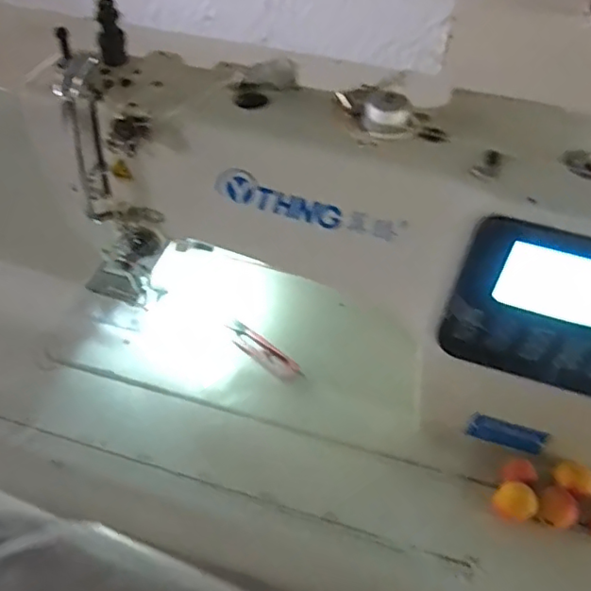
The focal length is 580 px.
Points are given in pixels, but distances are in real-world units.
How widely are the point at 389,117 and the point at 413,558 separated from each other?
0.294 metres

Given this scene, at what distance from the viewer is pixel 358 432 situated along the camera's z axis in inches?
18.30

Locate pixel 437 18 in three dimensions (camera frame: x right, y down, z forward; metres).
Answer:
(0.580, -1.132, 2.548)

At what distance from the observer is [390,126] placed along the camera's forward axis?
359mm

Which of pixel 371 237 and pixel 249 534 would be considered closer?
pixel 371 237

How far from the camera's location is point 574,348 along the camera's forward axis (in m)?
0.357

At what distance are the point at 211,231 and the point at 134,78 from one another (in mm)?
112

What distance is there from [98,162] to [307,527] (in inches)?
11.78

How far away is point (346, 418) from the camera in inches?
18.57

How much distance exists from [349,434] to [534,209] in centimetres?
22.9

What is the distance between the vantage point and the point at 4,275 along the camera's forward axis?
0.549 m

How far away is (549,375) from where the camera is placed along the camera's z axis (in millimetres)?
372

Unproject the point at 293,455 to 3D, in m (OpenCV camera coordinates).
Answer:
(-0.002, 0.131, 0.464)

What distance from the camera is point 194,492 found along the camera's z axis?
1.403 ft

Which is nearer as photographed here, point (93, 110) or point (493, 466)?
point (93, 110)

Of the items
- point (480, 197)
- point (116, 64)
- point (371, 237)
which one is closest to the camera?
point (480, 197)

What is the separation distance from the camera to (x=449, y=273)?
359mm

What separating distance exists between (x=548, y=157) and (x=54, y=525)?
376 millimetres

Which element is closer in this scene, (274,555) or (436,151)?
(436,151)

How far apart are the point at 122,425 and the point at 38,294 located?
0.162 m

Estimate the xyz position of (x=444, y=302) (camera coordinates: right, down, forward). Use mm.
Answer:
(93, 5, 370)

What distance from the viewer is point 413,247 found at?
0.361 meters

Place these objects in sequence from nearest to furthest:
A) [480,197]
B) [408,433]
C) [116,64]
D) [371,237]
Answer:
1. [480,197]
2. [371,237]
3. [116,64]
4. [408,433]
